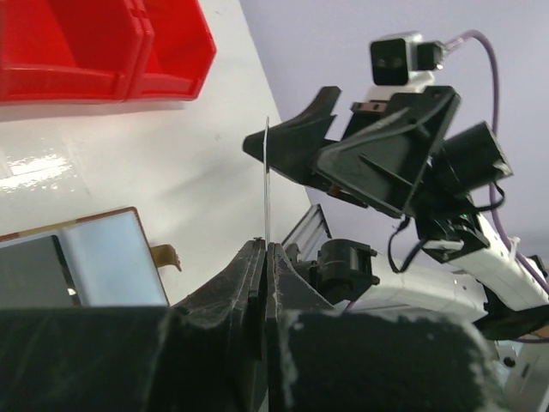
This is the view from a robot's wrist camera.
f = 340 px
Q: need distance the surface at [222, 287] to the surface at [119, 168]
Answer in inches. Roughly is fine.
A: 11
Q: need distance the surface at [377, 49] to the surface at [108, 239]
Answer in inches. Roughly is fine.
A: 11
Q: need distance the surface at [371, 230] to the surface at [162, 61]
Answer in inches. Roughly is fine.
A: 23
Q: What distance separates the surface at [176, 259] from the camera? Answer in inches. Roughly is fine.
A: 12
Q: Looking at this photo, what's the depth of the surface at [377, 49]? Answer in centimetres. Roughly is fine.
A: 30
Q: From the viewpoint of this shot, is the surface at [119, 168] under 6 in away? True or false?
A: False.
